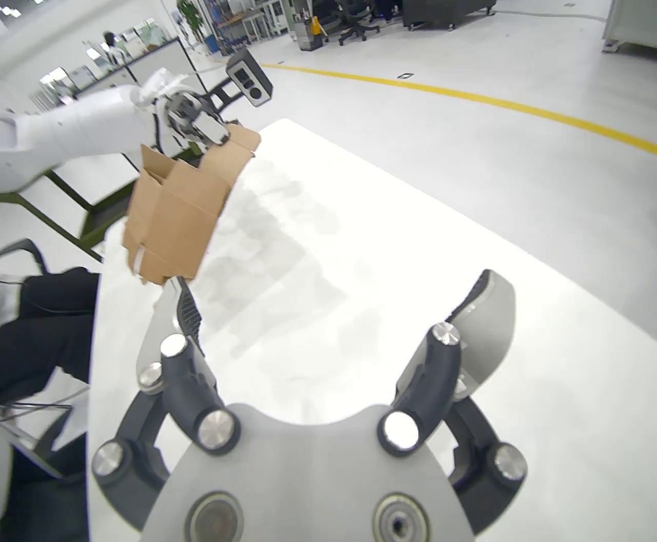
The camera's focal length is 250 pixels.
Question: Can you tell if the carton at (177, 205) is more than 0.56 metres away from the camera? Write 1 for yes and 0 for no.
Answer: 0

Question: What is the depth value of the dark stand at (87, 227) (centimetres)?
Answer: Roughly 87.2 centimetres.

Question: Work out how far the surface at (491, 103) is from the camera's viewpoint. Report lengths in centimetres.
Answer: Around 153.6 centimetres.

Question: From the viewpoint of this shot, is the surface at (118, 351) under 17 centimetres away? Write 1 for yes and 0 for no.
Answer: 0

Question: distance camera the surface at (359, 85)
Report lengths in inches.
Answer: Estimated at 84.4 inches.

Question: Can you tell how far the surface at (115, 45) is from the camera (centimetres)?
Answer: Looks like 335.5 centimetres.

